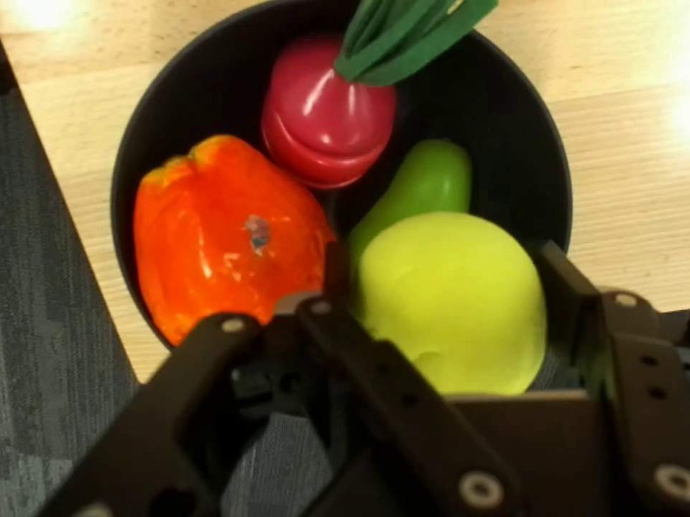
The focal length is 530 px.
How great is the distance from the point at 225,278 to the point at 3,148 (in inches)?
41.96

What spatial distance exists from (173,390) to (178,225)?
0.312ft

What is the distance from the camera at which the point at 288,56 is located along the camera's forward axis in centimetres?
20.2

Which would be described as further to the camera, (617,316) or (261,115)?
(261,115)

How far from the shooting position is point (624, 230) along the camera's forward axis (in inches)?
10.22

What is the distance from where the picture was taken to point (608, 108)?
240mm

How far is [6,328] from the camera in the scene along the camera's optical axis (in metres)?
1.182

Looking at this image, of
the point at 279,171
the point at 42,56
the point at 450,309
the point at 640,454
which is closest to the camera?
the point at 640,454

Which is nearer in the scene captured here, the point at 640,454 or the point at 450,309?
the point at 640,454

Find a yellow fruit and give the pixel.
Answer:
(451, 309)

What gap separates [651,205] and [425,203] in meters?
0.118

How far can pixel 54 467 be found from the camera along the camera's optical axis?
1317 millimetres

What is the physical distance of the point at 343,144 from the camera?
204 millimetres

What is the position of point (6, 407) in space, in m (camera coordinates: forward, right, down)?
(1.260, -0.790, 0.350)

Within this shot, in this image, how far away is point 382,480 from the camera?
3.03 inches

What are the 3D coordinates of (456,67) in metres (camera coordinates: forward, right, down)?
(0.207, 0.044, -0.075)

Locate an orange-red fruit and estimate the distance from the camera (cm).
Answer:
[225, 237], 17.9 cm

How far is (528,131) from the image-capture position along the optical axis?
0.674 feet

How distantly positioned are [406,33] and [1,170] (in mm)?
1116
